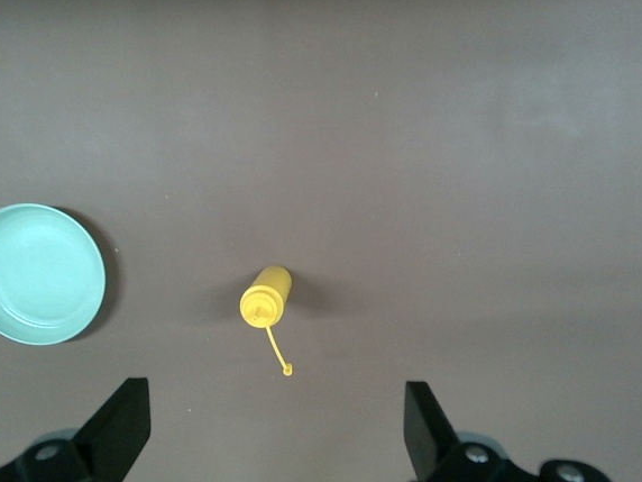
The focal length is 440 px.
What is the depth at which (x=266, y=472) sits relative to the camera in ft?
2.129

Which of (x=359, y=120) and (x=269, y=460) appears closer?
(x=359, y=120)

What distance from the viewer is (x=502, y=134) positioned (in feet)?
1.917

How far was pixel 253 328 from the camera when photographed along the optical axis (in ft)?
2.036

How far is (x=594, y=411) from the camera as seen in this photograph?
0.632 metres

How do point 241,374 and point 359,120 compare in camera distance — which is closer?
point 359,120

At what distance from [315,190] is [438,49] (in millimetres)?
246

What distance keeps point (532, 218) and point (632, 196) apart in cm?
13.7

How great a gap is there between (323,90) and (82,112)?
1.096ft

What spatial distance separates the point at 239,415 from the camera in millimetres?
638

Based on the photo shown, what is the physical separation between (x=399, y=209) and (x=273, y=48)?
0.274m

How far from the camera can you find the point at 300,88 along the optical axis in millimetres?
578

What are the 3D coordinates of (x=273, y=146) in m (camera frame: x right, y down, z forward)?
(-0.065, -0.128, 0.588)

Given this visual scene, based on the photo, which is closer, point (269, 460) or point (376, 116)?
point (376, 116)

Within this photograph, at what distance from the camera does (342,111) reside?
0.582m

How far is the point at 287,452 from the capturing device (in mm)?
645

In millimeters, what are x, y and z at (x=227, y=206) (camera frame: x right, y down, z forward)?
(-130, -48, 599)

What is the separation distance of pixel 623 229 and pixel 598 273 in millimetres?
68

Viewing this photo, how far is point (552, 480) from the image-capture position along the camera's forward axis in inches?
3.79

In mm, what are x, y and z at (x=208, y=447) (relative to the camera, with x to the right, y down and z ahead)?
(-168, 307, 645)

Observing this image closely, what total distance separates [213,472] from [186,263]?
319 mm
